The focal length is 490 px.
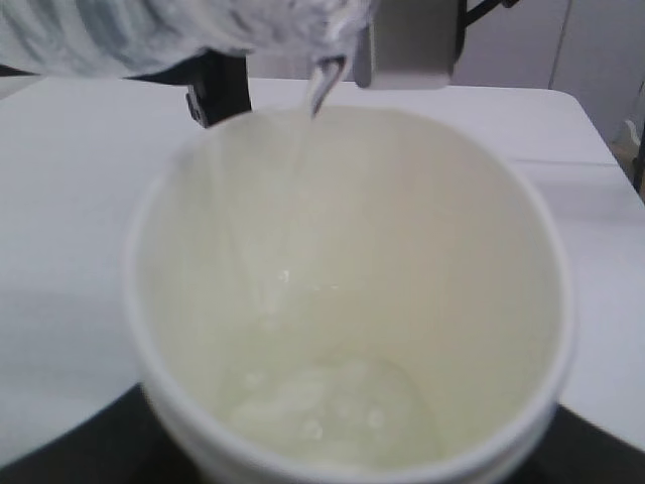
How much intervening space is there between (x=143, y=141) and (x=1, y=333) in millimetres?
228

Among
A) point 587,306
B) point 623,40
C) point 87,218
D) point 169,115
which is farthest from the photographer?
point 623,40

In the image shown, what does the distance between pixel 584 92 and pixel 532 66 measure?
184 mm

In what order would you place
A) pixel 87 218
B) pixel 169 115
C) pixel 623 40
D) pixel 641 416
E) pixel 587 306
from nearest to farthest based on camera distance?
pixel 641 416
pixel 587 306
pixel 87 218
pixel 169 115
pixel 623 40

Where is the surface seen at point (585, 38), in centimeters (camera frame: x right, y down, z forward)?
(71.0, -50.5, 135.4)

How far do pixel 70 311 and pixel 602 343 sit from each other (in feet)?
0.869

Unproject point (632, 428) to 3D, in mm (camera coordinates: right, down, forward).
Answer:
(124, 81, 199)

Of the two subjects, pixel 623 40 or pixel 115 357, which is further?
pixel 623 40

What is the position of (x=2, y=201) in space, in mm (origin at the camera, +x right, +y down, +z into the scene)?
(-227, -17, 355)

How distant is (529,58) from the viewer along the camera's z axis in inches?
55.20

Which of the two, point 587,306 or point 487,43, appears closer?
point 587,306

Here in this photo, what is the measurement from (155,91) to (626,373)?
0.504 m

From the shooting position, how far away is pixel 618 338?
0.782 feet

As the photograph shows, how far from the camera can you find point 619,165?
1.255 ft

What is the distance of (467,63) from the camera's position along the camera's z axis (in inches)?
56.06

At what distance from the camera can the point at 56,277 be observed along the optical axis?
0.283m

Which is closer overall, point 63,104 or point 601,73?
point 63,104

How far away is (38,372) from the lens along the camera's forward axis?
8.96 inches

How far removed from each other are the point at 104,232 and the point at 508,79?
1.380 meters

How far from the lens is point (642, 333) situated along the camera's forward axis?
24.1 centimetres

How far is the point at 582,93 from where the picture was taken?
1.460 m

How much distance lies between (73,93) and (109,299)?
0.370 meters

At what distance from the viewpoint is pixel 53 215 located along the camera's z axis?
33.8cm
